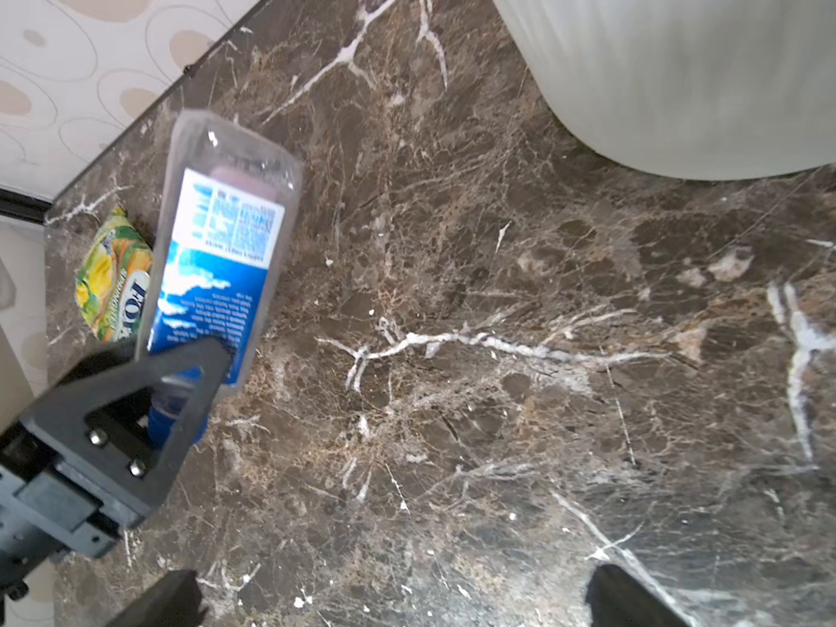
1. Hey, is the hand aimed at the blue label near 228,224 to within about 1.5 inches?
no
2. Ignoring left-right and up-down, how far ahead of the fingers along the approach axis is the blue label near 228,224? Tell me briefly.
Around 4.8 inches forward.
3. how do i move the hand so it points straight at the bottle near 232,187, left/right and up/down
Tell me briefly.
2.6 inches left and 2.8 inches up, roughly.
